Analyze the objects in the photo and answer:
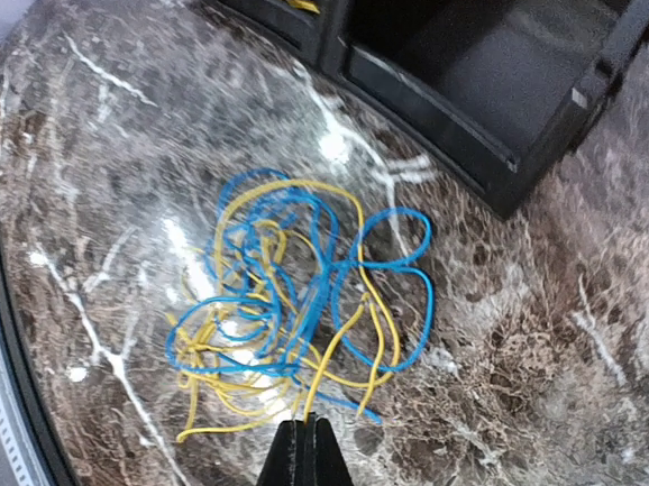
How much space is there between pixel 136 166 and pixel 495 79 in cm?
24.9

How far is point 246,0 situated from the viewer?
8.12 inches

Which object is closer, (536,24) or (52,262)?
(536,24)

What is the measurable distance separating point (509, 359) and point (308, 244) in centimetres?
12.0

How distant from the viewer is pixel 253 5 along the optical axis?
0.204 meters

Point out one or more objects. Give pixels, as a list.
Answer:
- cables (292, 306)

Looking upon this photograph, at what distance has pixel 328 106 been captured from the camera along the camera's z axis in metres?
0.218

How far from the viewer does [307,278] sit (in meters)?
0.204

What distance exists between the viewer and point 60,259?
10.82 inches

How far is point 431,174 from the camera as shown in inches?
7.57

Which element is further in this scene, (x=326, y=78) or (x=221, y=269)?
(x=221, y=269)

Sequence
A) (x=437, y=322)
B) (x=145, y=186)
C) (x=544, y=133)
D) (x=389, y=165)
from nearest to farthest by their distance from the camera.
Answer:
(x=544, y=133)
(x=437, y=322)
(x=389, y=165)
(x=145, y=186)

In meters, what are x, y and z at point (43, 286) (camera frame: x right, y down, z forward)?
(-0.250, 0.040, 0.278)

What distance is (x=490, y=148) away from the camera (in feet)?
0.465

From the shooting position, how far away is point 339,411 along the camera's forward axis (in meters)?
0.185

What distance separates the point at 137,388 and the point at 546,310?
0.250 m

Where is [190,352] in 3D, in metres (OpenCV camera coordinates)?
(-0.081, 0.067, 0.218)

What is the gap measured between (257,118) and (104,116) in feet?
0.534
